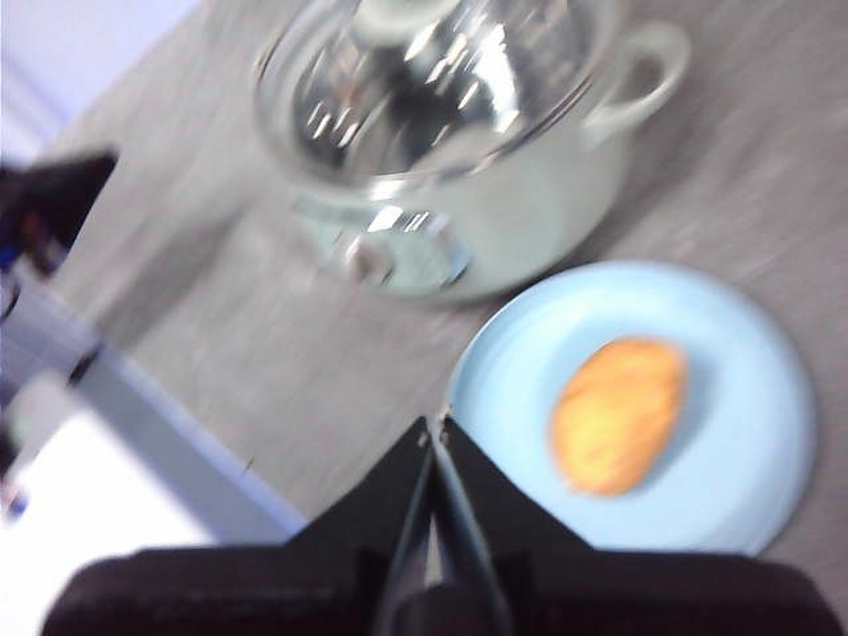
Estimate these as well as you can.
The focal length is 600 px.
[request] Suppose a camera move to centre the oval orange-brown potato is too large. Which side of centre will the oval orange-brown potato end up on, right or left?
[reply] left
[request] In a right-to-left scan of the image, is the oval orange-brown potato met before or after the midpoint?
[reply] before
